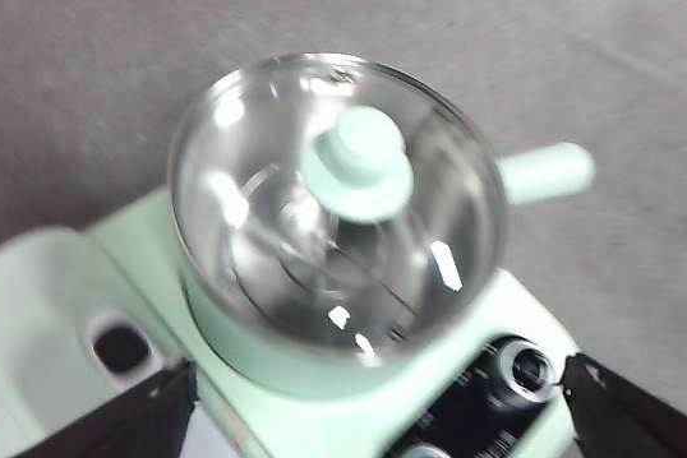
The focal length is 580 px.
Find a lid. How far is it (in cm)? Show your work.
Position in the image: (339, 197)
Endpoints: (171, 163), (500, 243)
Span in pixels = √((500 − 171)² + (243 − 163)²) = 339 px
Real span ≈ 15.3 cm
Depth = focal length × real span / span in pixels = 580 × 15.3 / 339 = 26.2 cm
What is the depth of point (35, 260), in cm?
27.4
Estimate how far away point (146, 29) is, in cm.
45.8
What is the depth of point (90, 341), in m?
0.229
